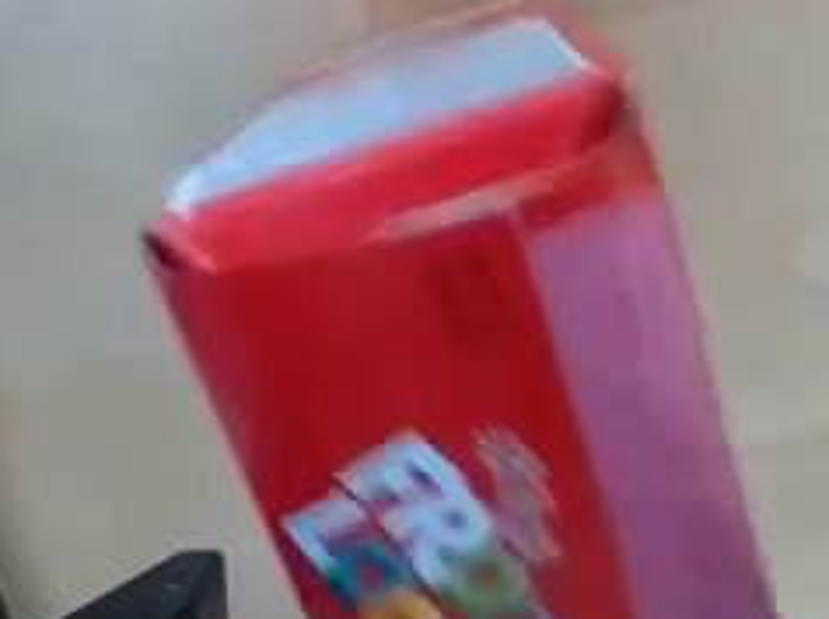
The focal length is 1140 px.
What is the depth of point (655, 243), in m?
0.092
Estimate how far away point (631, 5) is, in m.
0.201
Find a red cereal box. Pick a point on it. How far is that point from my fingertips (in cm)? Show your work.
Where the fingertips would meet: pixel (553, 610), depth ≈ 11.0 cm
Red cereal box: pixel (477, 438), depth ≈ 9.9 cm
Ahead = object depth - fingertip depth = 9.9 - 11.0 = -1.1 cm
Right of the fingertips ≈ -0.8 cm
Down from the fingertips ≈ -1.7 cm
Straight-line distance = sqrt(ahead^2 + right^2 + down^2) = sqrt((-1.1)^2 + (-0.8)^2 + (-1.7)^2) = 2.2 cm
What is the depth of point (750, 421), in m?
0.237
